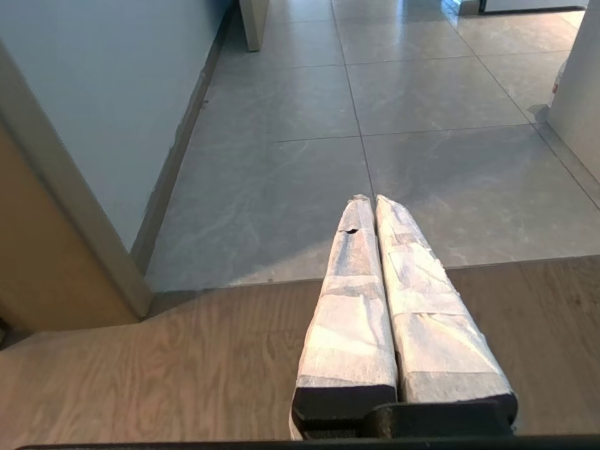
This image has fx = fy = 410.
Question: How far off is pixel (470,286) from whoever took this picture? Reply in plain English.
Answer: Somewhere near 90.5 centimetres.

Question: How far off is pixel (204,417) from whoever took this picture? Reply in plain English.
Answer: Somewhere near 75.4 centimetres.

Question: How far off is pixel (315,210) from whoever took this picture? Reply in plain English.
Answer: Somewhere near 114.4 centimetres.

Question: How far off is pixel (498,41) from whoever took this picture? Reply in plain English.
Answer: Somewhere near 192.1 centimetres.

